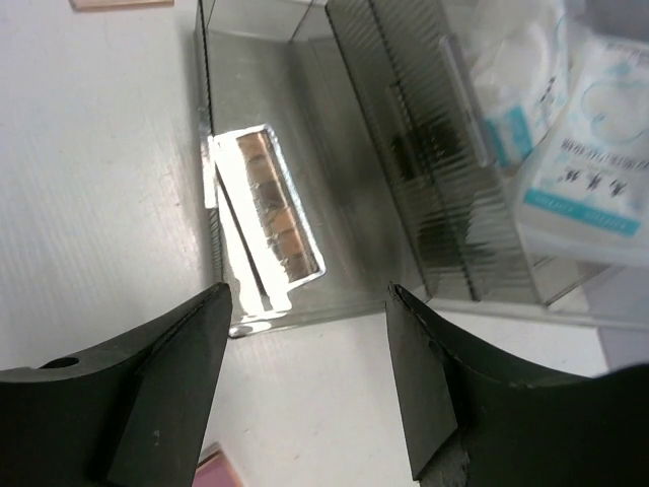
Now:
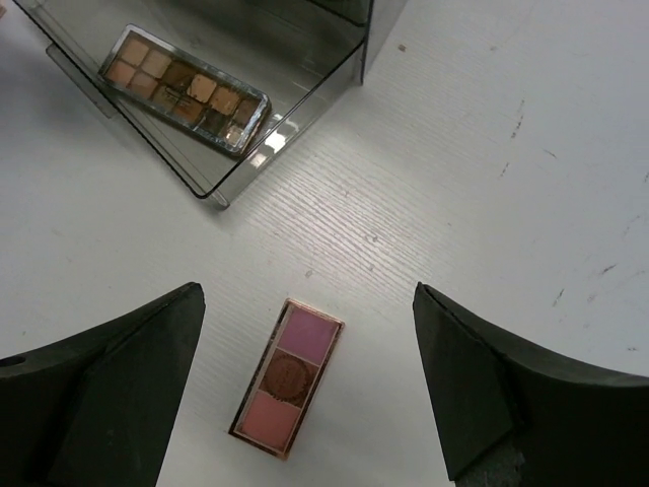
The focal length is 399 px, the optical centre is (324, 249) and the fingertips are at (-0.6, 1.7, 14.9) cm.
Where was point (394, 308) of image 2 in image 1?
out of view
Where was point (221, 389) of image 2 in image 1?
out of view
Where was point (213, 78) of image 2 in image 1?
[295, 219]
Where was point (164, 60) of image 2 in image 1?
[272, 172]
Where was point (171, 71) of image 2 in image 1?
[271, 186]
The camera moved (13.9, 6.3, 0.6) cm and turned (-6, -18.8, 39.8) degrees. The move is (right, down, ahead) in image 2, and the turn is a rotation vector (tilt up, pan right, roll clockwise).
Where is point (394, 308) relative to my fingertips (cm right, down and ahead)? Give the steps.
Match in image 1: out of view, so can't triangulate
Estimated depth ≈ 29.5 cm
Right of the camera = (x - centre x) · depth / focal length = (394 - 324) · 29.5 / 399 = 5.2 cm
Down from the camera = (y - centre y) · depth / focal length = (308 - 249) · 29.5 / 399 = 4.4 cm
From the fingertips = (right, down, depth) - fingertips = (5.2, 4.4, 29.5) - (-0.6, 1.7, 14.9) = (5.8, 2.7, 14.6) cm
Between the fingers? no
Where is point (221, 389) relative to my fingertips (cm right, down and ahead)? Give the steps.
Match in image 1: out of view, so can't triangulate
Estimated depth ≈ 29.0 cm
Right of the camera = (x - centre x) · depth / focal length = (221 - 324) · 29.0 / 399 = -7.5 cm
Down from the camera = (y - centre y) · depth / focal length = (389 - 249) · 29.0 / 399 = 10.2 cm
From the fingertips = (right, down, depth) - fingertips = (-7.5, 10.2, 29.0) - (-0.6, 1.7, 14.9) = (-6.9, 8.5, 14.1) cm
Between the fingers? no
